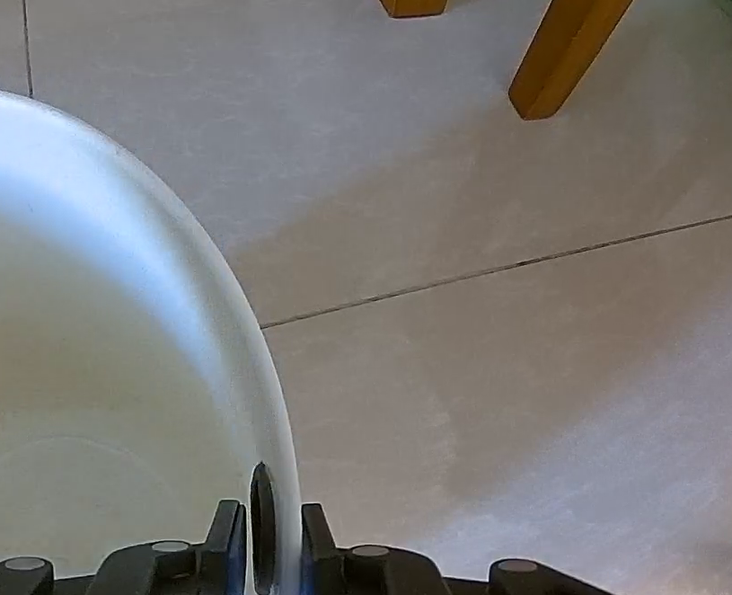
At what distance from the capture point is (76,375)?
0.590 ft

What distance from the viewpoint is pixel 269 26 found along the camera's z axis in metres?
0.548

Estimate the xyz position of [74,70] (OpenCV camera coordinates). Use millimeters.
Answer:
(-233, -193, 487)

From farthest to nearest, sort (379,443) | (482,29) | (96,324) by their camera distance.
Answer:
(482,29) > (379,443) > (96,324)

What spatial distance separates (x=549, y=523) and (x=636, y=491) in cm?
7.8

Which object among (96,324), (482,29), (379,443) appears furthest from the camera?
(482,29)

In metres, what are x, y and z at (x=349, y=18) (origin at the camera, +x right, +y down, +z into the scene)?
(-0.010, -0.258, 0.575)

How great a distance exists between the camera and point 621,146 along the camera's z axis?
0.578 m

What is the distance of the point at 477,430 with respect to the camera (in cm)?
42.7

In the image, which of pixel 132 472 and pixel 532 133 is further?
pixel 532 133

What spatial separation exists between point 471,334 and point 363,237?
0.336 feet

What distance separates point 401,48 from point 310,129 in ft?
0.451

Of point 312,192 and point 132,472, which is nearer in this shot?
point 132,472

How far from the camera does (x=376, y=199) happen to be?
0.489 m

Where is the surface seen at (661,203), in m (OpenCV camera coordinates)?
(0.269, -0.091, 0.560)

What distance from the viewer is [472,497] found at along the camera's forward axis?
407mm

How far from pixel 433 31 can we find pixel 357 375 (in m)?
0.351

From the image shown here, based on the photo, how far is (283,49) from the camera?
1.764ft

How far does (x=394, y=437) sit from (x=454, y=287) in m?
0.120

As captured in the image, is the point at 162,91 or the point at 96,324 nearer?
the point at 96,324

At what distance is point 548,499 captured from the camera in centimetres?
41.7

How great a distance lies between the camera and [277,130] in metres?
0.497

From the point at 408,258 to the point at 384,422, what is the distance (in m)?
0.123
